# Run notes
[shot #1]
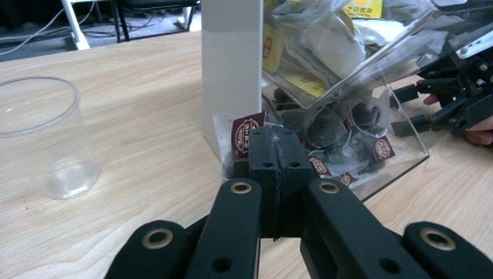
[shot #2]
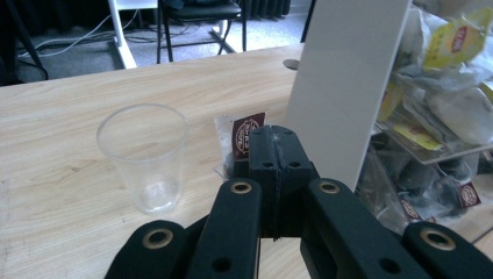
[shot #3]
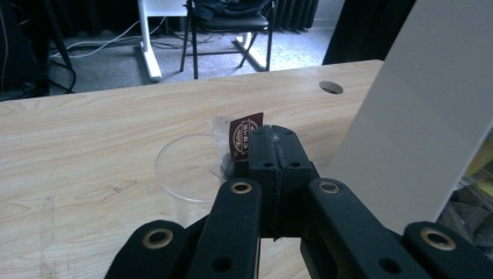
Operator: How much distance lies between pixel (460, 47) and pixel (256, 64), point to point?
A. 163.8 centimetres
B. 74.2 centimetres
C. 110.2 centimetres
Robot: A
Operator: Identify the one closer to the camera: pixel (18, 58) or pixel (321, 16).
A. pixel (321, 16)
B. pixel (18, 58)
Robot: B
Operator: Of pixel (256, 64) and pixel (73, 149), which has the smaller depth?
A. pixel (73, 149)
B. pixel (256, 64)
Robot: A
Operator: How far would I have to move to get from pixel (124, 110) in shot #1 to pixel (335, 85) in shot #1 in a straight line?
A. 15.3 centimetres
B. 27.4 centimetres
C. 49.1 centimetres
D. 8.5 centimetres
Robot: B
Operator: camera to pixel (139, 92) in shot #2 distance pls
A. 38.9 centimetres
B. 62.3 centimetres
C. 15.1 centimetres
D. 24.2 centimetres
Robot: A
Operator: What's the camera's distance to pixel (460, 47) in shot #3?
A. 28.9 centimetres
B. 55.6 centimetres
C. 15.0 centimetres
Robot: C
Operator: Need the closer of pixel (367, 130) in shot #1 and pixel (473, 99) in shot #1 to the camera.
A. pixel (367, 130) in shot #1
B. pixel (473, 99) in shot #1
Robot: A
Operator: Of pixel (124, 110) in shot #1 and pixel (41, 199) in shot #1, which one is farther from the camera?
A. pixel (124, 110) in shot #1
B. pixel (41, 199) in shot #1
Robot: A
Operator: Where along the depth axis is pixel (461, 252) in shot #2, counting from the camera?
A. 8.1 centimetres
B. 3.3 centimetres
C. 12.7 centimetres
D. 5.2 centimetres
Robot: D
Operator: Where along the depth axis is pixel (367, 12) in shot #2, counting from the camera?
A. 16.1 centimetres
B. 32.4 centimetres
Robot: A
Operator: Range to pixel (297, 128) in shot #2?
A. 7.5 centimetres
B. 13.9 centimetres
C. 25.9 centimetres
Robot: C
